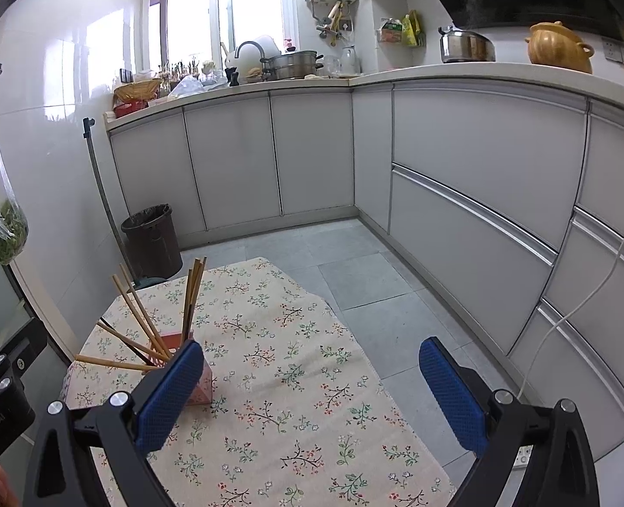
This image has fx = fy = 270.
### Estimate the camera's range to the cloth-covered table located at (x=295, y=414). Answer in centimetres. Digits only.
33.3

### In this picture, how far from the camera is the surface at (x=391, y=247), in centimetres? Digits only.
123.8

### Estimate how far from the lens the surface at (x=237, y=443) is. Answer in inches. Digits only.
11.5

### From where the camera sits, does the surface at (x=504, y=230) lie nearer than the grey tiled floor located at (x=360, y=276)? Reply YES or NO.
YES.

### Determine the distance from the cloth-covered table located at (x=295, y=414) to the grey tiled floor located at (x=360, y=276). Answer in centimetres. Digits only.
76.9

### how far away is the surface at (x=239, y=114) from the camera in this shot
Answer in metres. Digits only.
1.085

